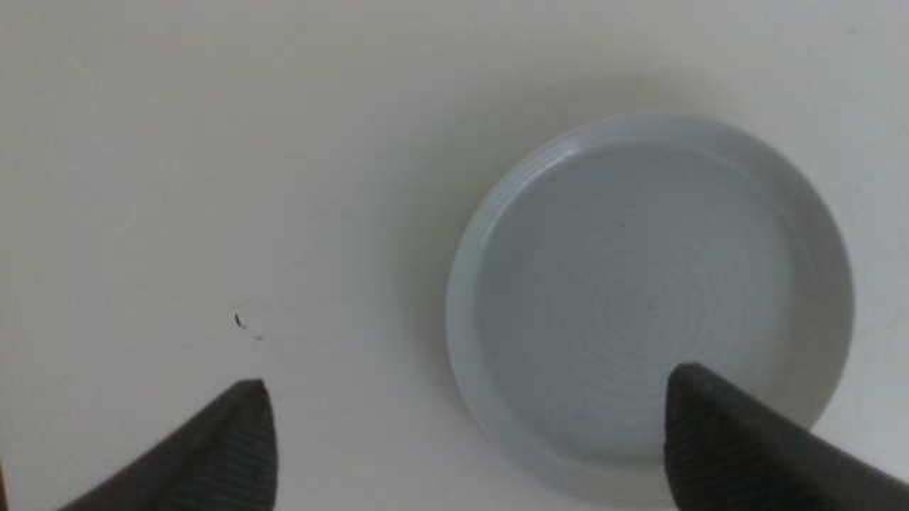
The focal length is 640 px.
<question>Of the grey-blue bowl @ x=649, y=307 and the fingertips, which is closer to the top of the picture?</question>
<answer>the grey-blue bowl @ x=649, y=307</answer>
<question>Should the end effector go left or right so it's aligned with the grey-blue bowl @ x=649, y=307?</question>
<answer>right</answer>
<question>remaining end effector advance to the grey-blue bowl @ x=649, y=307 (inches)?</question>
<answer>6</answer>
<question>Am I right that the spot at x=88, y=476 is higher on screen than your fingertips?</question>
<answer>no</answer>
